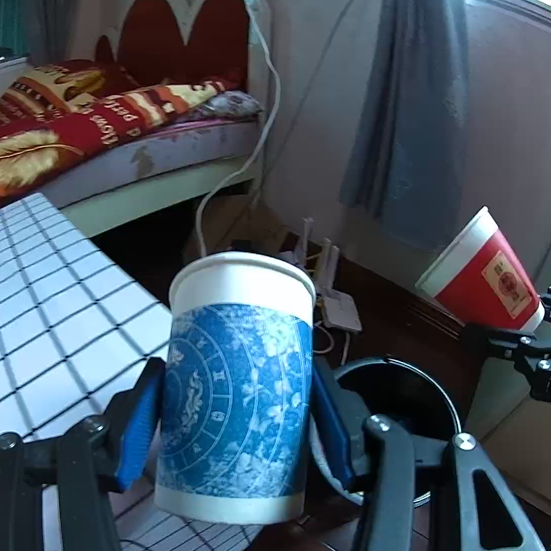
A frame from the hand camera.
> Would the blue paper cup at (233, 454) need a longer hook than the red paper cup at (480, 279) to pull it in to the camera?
No
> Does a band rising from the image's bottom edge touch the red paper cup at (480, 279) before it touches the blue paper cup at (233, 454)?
No
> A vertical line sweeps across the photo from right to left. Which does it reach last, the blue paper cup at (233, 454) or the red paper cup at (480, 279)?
The blue paper cup
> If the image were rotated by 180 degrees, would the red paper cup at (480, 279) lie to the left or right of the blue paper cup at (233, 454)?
Left
